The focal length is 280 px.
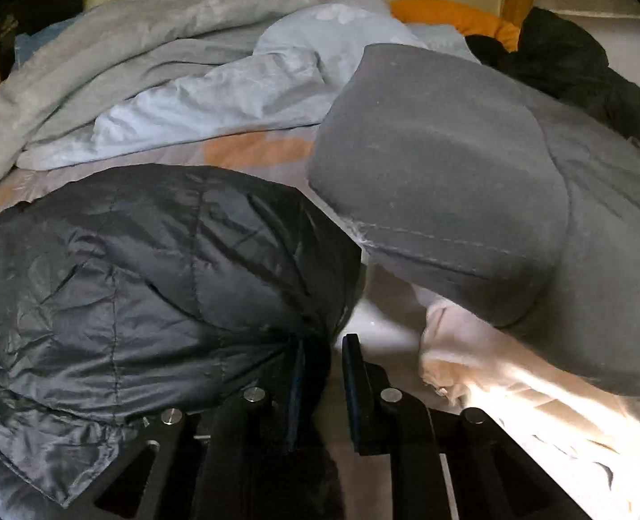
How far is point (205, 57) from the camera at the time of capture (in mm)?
394

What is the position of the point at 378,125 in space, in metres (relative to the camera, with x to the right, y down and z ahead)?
(0.017, -0.040, 0.073)

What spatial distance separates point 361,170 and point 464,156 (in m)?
0.029

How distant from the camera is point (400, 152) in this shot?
0.069 m

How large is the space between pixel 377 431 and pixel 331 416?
0.069 m

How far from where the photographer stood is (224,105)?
0.997 ft

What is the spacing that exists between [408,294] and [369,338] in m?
0.041

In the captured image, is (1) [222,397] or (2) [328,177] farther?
(1) [222,397]

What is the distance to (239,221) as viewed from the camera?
110mm

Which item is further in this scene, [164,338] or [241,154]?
[241,154]

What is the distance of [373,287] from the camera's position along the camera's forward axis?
172 mm

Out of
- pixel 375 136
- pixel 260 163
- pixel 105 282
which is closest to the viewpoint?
pixel 375 136

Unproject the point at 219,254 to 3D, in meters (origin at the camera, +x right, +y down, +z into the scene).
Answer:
(-0.039, -0.002, 0.102)

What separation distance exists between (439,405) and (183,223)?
0.153 metres

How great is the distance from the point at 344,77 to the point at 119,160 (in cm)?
35.5

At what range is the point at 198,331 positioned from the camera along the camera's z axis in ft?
0.327

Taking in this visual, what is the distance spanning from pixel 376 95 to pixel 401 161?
31 millimetres

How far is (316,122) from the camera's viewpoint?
1.141 feet

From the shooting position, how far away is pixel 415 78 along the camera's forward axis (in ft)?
0.265

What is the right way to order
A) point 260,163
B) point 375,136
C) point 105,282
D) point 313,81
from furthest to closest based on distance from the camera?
point 313,81, point 260,163, point 105,282, point 375,136

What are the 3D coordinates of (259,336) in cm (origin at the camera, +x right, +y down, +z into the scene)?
(-2.5, 3.1, 10.7)

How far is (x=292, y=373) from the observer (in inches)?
3.41

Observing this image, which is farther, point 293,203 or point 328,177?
point 293,203
